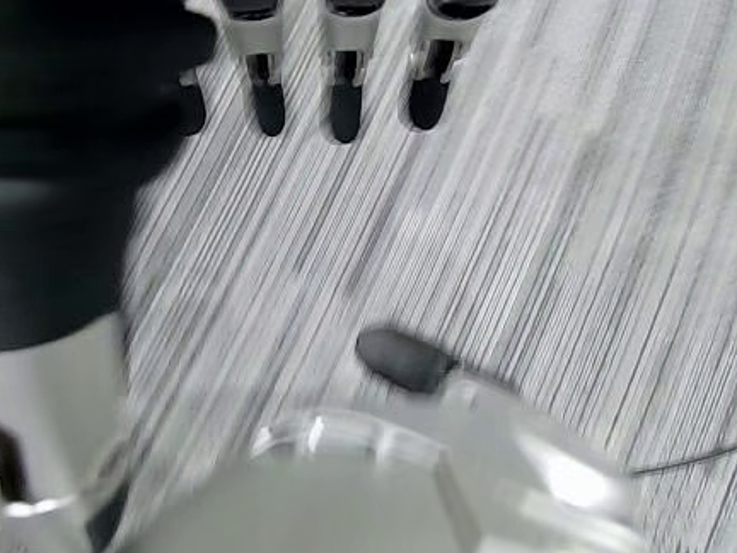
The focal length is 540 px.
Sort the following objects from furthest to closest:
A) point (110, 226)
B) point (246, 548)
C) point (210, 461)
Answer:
point (210, 461)
point (246, 548)
point (110, 226)

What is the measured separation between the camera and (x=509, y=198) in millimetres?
623

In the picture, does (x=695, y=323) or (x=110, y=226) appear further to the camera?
(x=695, y=323)

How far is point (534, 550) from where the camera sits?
19.3 centimetres

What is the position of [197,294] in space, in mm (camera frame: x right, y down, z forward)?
(-199, 20, 604)

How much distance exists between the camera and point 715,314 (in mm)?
599

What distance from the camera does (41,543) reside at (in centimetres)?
7.4

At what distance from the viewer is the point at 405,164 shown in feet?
2.063

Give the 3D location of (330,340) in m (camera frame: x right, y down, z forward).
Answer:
(-0.044, 0.071, 0.599)

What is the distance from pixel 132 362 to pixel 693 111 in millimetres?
686

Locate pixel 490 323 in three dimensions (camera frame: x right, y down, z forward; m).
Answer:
(0.129, 0.050, 0.602)

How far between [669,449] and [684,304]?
0.147 m

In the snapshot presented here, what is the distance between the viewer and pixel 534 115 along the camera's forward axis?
635 mm

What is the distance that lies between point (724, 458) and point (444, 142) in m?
0.426

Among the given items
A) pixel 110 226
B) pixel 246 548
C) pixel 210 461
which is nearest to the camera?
pixel 110 226

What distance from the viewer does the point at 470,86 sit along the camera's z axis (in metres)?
0.640

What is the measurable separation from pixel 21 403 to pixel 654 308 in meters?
0.636

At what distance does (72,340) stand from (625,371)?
61.6cm

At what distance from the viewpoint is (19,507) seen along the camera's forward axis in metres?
0.069

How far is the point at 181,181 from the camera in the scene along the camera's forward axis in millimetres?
625

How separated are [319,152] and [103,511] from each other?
58.4 centimetres

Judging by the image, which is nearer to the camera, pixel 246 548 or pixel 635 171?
pixel 246 548

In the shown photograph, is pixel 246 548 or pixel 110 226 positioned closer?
pixel 110 226
